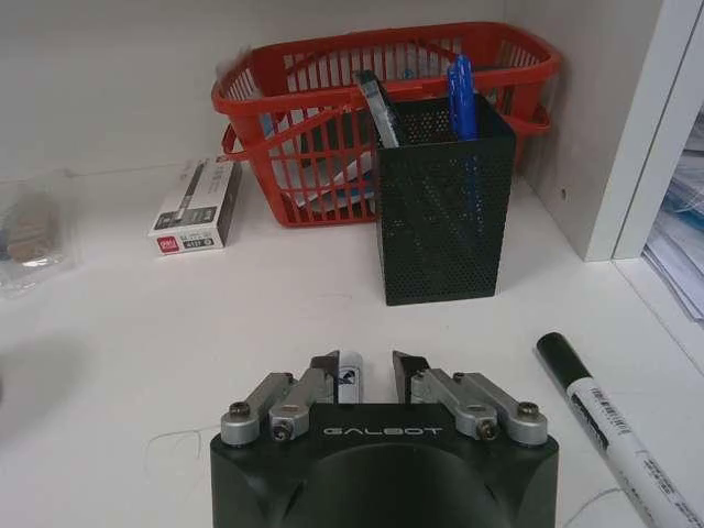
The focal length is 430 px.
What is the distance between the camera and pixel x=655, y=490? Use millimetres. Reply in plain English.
The estimated depth of pixel x=655, y=490 from the camera is 168 millimetres.
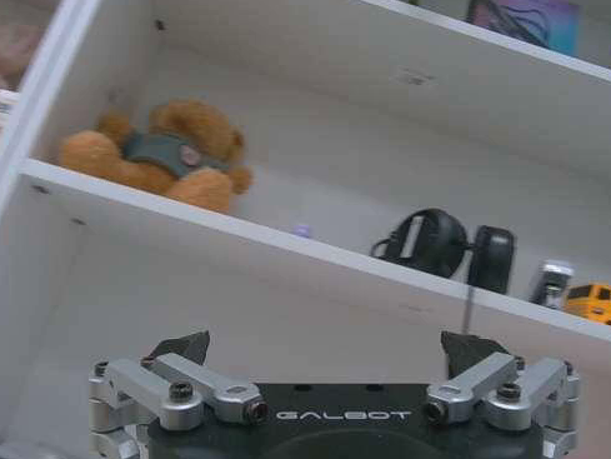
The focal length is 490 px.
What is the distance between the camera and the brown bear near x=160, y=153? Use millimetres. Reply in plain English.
The estimated depth of the brown bear near x=160, y=153 from the camera is 628 millimetres.
